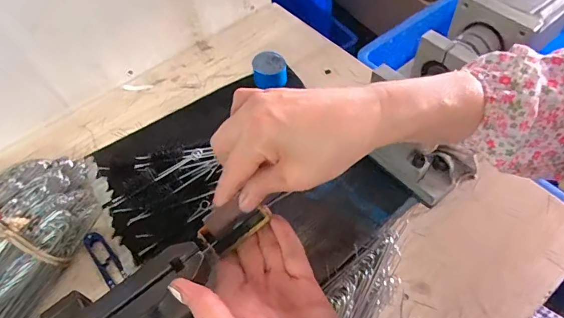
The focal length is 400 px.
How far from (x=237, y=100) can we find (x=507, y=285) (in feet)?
1.16

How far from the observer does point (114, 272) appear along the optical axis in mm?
453

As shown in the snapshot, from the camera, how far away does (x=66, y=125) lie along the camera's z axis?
58.0 cm

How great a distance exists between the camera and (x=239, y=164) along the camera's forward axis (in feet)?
0.89

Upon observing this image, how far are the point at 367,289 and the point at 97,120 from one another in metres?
0.45

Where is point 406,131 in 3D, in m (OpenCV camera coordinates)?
(0.082, -0.018, 0.260)

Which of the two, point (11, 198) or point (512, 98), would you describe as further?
point (11, 198)

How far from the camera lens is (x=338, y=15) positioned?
4.480ft

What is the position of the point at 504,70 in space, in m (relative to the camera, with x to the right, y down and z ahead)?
(0.155, -0.061, 0.277)

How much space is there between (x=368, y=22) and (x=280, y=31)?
1.00 meters

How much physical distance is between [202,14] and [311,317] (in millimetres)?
527

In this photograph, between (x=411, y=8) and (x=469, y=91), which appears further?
(x=411, y=8)

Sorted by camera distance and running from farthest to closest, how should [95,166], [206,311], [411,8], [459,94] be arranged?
[411,8] → [95,166] → [459,94] → [206,311]

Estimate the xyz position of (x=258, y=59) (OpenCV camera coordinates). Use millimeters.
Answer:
(-34, -145, 580)

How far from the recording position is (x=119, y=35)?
0.56m

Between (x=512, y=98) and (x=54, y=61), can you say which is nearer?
(x=512, y=98)

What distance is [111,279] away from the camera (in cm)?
45.1

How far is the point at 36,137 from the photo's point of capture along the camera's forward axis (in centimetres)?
56.7

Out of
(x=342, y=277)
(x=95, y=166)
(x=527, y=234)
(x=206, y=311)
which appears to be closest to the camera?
(x=206, y=311)

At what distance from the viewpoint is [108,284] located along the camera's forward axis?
0.45 m

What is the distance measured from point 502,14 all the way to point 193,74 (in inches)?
17.23

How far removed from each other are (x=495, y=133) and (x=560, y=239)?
0.884ft

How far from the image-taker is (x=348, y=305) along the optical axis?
397mm
